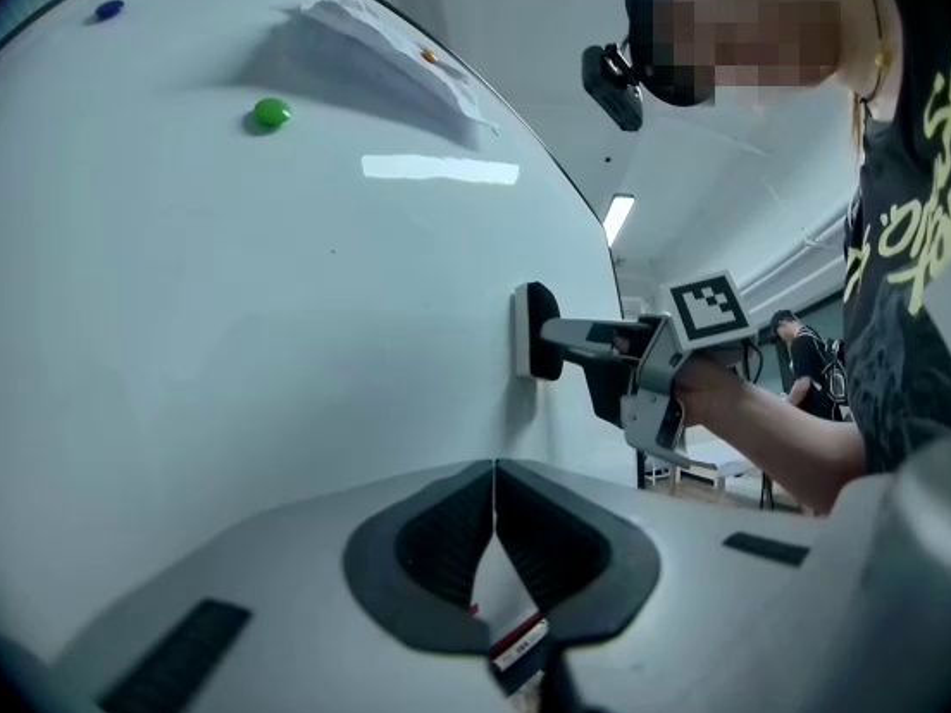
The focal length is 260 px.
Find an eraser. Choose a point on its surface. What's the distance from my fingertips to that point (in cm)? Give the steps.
Where the fingertips would meet: at (508, 454), depth ≈ 11.0 cm
Eraser: at (534, 331), depth ≈ 28.4 cm
Forward = object depth − fingertip depth = 28.4 − 11.0 = 17.4 cm
Right of the fingertips ≈ 4.1 cm
Down from the fingertips ≈ -5.8 cm
Total distance = √(forward² + right² + down²) = √(17.4² + 4.1² + (-5.8)²) = 18.8 cm
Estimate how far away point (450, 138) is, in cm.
28.6
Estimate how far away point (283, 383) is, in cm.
12.3
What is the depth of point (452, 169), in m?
0.274
